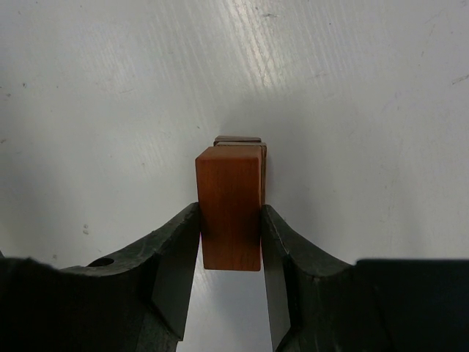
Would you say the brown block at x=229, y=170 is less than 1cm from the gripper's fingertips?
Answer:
no
